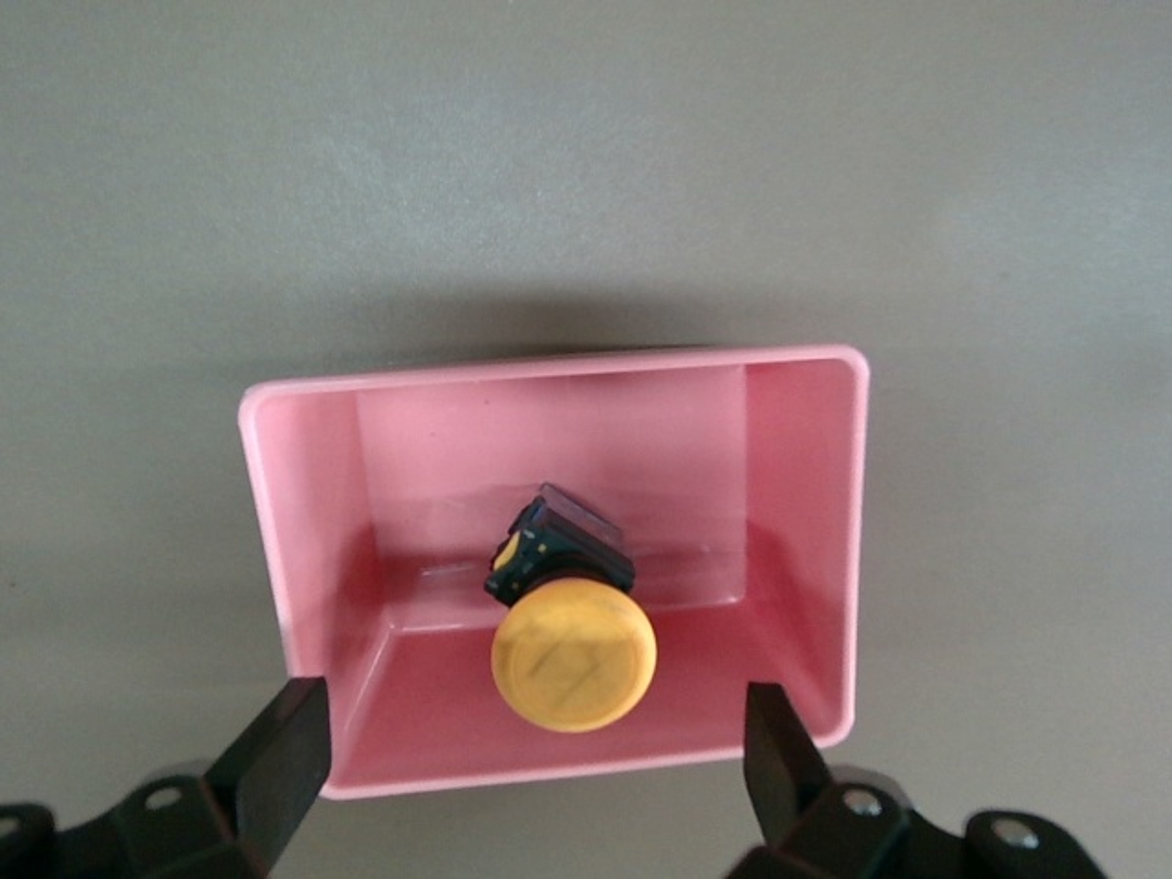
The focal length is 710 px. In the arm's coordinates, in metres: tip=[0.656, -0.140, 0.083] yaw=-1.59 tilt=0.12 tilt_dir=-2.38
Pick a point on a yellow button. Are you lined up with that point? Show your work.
Yellow button: pixel (572, 661)
Going straight down, the gripper lands at: (543, 697)
Offset right in the image ≈ 0.007 m
Offset up in the image ≈ 0.009 m
Image right, in the arm's axes = (cos(yaw), sin(yaw)) = (cos(-1.59), sin(-1.59)) = (-0.019, -1.000)
Image up, in the arm's axes = (-sin(yaw), cos(yaw)) = (1.000, -0.019)
Move = offset right × image right + offset up × image up = 0.007 × (-0.019, -1.000) + 0.009 × (1.000, -0.019) = (0.009, -0.007) m
Target = tip + move = (0.656, -0.140) + (0.009, -0.007) = (0.665, -0.147) m
Length of the move = √(0.009² + (-0.007)²) = 0.011 m
Lined up (within 0.02 m)? 0.011 < 0.02, so yes
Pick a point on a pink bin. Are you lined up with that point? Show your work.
Pink bin: pixel (806, 513)
Going straight down, the gripper lands at: (543, 697)
Offset right in the image ≈ 0.076 m
Offset up in the image ≈ 0.029 m
Image right, in the arm's axes = (cos(yaw), sin(yaw)) = (cos(-1.59), sin(-1.59)) = (-0.019, -1.000)
Image up, in the arm's axes = (-sin(yaw), cos(yaw)) = (1.000, -0.019)
Move = offset right × image right + offset up × image up = 0.076 × (-0.019, -1.000) + 0.029 × (1.000, -0.019) = (0.028, -0.077) m
Target = tip + move = (0.656, -0.140) + (0.028, -0.077) = (0.684, -0.217) m
Length of the move = √(0.028² + (-0.077)²) = 0.082 m
Lined up (within 0.02 m)? 0.082 ≥ 0.02, so no
